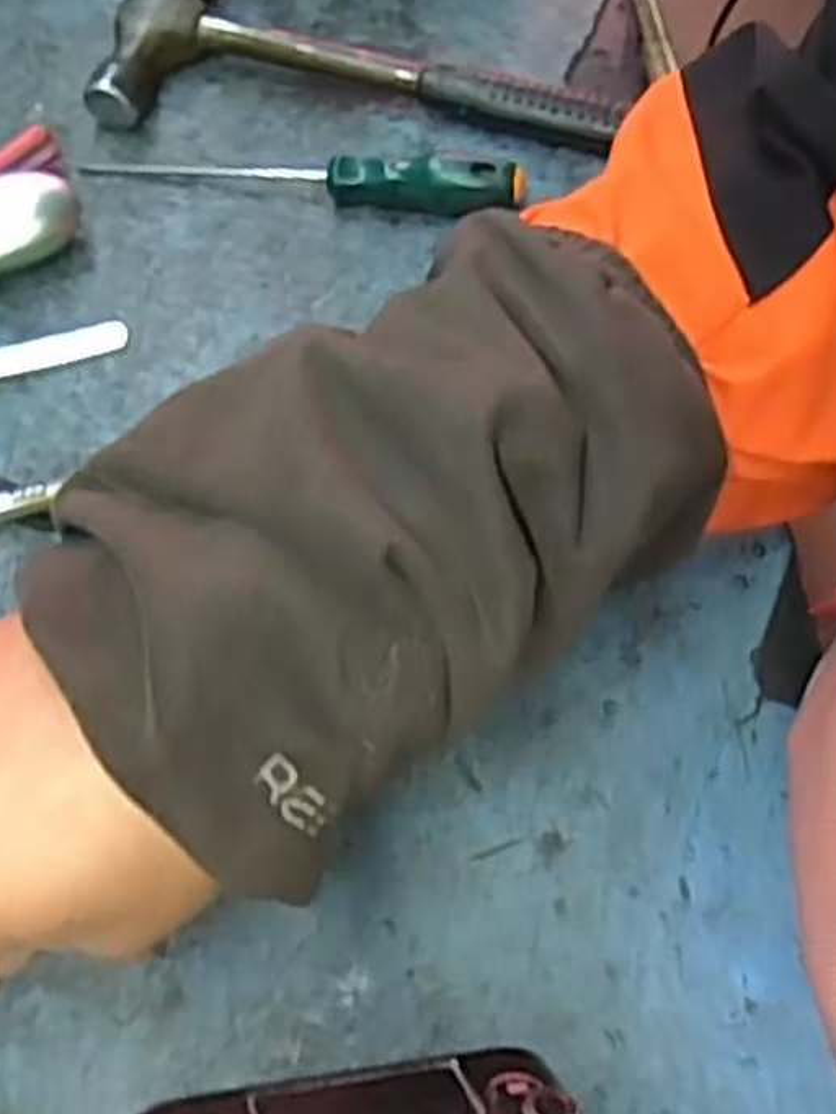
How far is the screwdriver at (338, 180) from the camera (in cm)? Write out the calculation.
Opposite edges: (82, 174), (525, 174)
True span parallel to the image plane ≈ 16.0 cm
Span in the image = 525 − 82 = 443 px
Focal length ≈ 1230 px
Depth = focal length × true span / span in the image = 1230 × 16.0 / 443 = 44.4 cm
